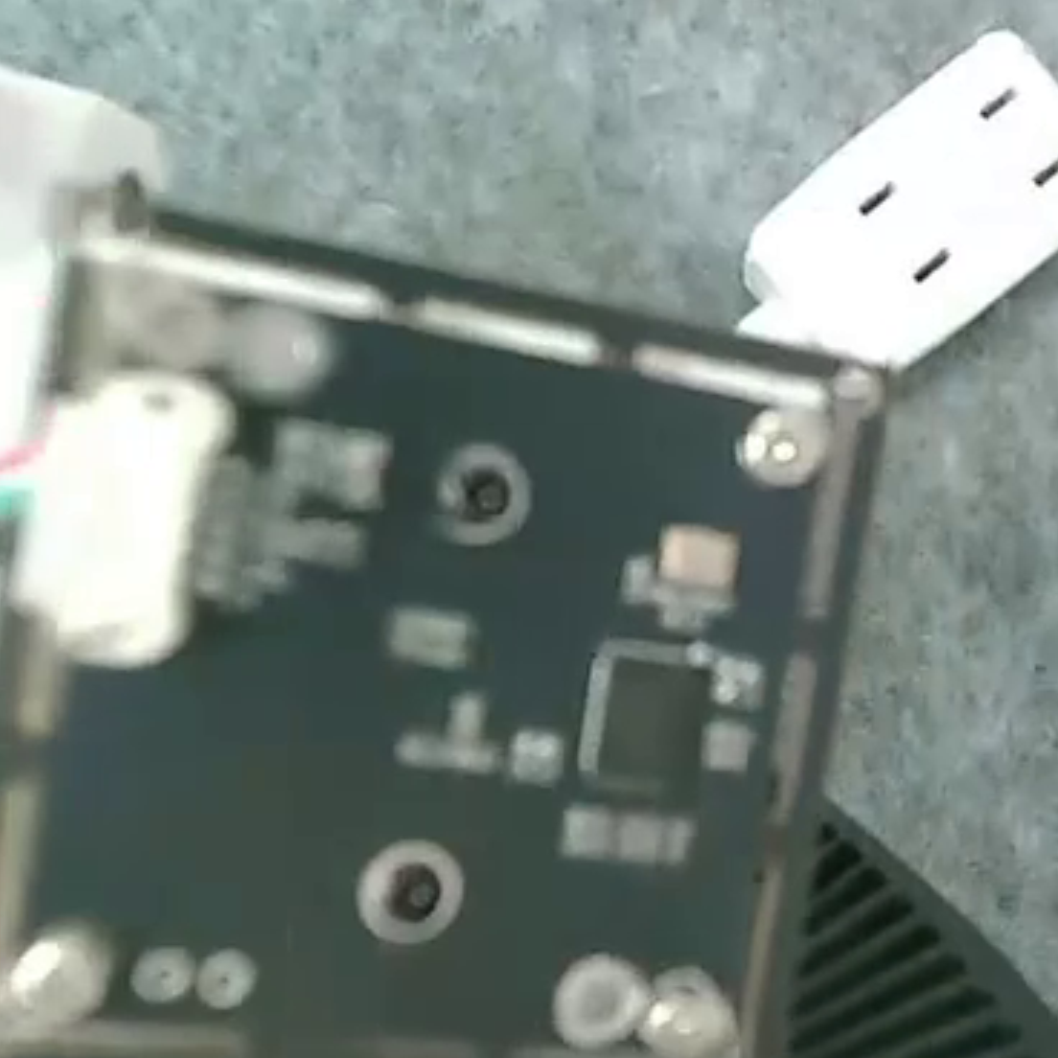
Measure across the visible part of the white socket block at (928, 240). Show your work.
Physical size ≈ 3.1 cm
Opposite edges: (850, 143), (985, 311)
Apparent size = √((985 − 850)² + (311 − 143)²) = 216 px
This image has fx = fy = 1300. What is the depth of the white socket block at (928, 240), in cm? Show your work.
Distance = focal length × physical size / apparent size = 1300 × 3.1 / 216 = 18.7 cm
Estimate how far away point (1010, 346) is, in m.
0.205
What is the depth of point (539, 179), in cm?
20.4
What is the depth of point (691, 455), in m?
0.069
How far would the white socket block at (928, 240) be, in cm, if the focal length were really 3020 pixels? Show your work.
Distance = focal length × physical size / apparent size = 3020 × 3.1 / 216 = 43.3 cm
